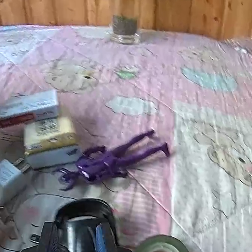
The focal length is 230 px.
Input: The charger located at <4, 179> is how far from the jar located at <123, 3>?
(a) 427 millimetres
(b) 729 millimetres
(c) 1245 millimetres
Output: a
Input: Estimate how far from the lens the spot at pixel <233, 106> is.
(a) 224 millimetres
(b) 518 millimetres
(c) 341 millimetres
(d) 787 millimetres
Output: c
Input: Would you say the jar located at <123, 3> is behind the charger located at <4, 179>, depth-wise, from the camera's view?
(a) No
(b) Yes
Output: b
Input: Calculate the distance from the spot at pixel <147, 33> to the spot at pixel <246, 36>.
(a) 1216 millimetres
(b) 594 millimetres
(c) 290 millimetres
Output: c
